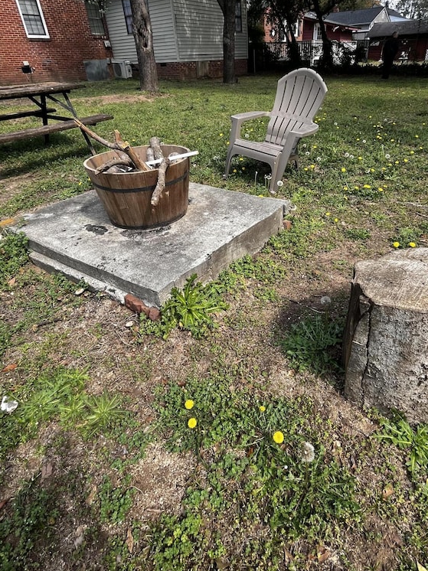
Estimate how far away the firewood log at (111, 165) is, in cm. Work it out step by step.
Endpoints: (95, 171), (132, 163)
True span: about 26.3 cm
Apparent span = sqrt((132 - 95)^2 + (171 - 163)^2) = 38 px
Focal length: about 350 px
Distance from the camera = focal length * true span / apparent span = 350 * 26.3 / 38 = 242.2 cm
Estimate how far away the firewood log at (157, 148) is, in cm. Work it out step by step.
Endpoints: (153, 136), (159, 159)
True span: about 18.5 cm
Apparent span = sqrt((159 - 153)^2 + (159 - 136)^2) = 24 px
Distance from the camera = focal length * true span / apparent span = 350 * 18.5 / 24 = 269.8 cm
